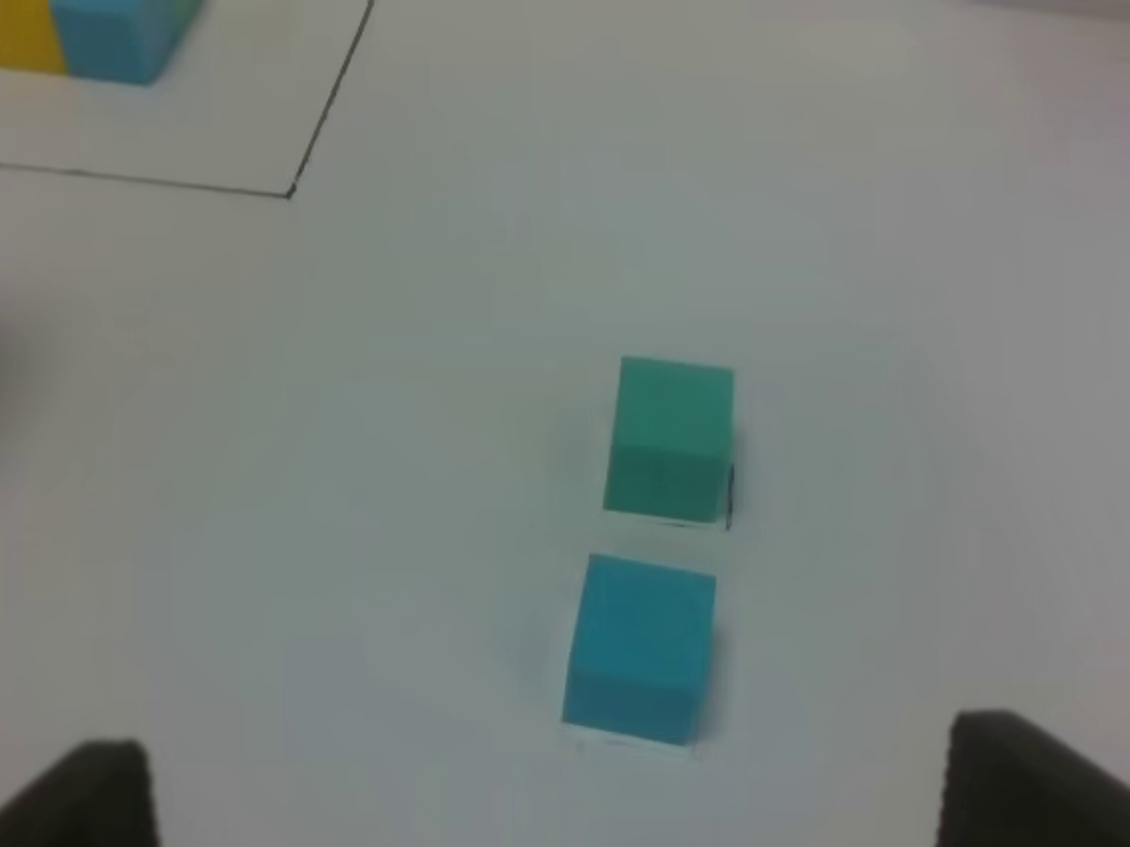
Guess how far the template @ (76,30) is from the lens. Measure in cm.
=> 56.8 centimeters
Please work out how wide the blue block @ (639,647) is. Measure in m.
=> 0.041 meters
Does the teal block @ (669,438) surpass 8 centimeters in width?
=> Nope
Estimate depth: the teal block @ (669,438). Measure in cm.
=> 40.8 centimeters
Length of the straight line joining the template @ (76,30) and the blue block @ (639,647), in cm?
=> 40.8 centimeters
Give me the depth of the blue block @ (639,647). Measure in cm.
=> 35.9 centimeters
